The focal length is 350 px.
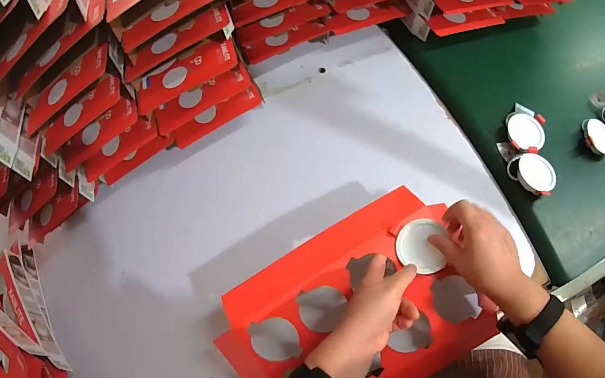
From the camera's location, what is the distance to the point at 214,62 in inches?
20.72

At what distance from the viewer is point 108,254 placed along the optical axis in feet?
2.15

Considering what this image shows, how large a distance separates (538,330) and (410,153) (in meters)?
0.36

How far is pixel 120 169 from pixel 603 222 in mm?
941

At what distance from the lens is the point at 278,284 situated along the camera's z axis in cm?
44.9

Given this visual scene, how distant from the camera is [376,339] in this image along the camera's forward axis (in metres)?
0.35

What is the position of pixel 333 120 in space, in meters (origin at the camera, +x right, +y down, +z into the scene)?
(0.055, -0.129, 0.650)

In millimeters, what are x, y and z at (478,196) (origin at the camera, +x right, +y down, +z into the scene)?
(280, 5, 519)

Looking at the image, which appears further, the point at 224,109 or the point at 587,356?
the point at 224,109

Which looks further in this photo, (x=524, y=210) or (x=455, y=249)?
(x=524, y=210)

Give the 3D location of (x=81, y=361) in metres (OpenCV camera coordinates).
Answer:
(-0.459, 0.318, 0.546)

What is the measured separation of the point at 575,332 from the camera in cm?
26.6

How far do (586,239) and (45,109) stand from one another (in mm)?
898

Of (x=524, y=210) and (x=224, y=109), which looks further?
(x=224, y=109)

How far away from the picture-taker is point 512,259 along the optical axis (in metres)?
0.35

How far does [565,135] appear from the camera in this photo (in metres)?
0.54

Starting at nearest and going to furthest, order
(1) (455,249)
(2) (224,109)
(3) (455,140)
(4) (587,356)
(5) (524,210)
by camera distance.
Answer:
(4) (587,356)
(1) (455,249)
(5) (524,210)
(3) (455,140)
(2) (224,109)

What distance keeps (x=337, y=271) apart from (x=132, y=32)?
0.45 meters

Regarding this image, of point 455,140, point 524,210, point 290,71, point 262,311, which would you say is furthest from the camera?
point 290,71

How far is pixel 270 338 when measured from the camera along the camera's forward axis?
0.49m

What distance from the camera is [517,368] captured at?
42.4 centimetres

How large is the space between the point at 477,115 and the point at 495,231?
1.004 feet

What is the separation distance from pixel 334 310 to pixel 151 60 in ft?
1.56
